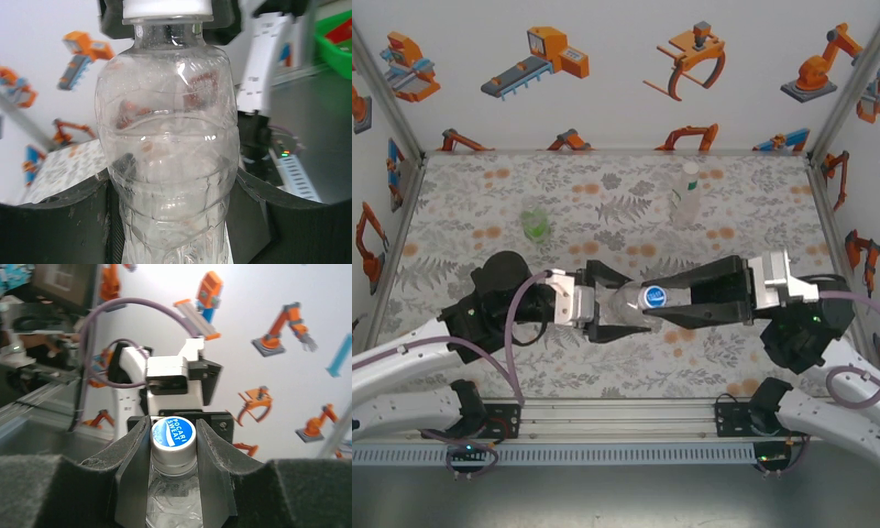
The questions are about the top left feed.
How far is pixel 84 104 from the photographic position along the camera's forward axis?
80.0 cm

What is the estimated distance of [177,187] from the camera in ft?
0.251

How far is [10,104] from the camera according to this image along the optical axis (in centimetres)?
77.7

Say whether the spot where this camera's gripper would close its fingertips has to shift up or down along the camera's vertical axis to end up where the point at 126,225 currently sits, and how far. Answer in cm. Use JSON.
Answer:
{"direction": "down", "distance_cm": 2.2}

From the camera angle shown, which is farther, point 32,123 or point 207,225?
point 32,123

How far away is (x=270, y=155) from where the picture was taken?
52.9 centimetres

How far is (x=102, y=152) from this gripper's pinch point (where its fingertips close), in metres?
0.657

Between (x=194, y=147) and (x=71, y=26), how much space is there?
68.7 centimetres

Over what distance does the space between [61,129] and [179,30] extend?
3.042 feet

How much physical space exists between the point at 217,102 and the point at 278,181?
460 millimetres

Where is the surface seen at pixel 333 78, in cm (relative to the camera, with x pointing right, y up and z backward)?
(47.1, 15.8, -63.1)

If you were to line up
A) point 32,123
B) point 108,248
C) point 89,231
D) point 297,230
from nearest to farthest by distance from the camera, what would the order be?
point 297,230 → point 89,231 → point 108,248 → point 32,123

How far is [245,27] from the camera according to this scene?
62.5 centimetres

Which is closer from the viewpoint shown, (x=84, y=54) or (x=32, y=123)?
(x=84, y=54)

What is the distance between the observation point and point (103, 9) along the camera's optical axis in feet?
0.395

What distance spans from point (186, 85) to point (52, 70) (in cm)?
76.9

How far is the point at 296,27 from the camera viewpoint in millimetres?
622

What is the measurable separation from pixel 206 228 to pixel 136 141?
4.5 cm

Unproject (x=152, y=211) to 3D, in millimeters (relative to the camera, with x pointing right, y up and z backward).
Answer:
(-8, -30, -81)

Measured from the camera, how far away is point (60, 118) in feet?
2.761

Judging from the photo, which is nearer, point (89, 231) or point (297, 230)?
point (297, 230)

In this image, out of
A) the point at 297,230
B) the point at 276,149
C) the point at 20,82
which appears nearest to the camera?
the point at 297,230

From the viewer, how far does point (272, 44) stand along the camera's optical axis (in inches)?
15.77

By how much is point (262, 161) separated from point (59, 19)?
66.4 centimetres

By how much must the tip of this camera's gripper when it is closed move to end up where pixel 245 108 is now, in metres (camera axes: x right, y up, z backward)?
(0.142, 0.066, -0.285)

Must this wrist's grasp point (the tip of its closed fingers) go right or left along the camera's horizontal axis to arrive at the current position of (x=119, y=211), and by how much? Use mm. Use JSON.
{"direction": "left", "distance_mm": 27}

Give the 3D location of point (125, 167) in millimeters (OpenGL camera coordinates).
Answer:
(-18, -13, -81)
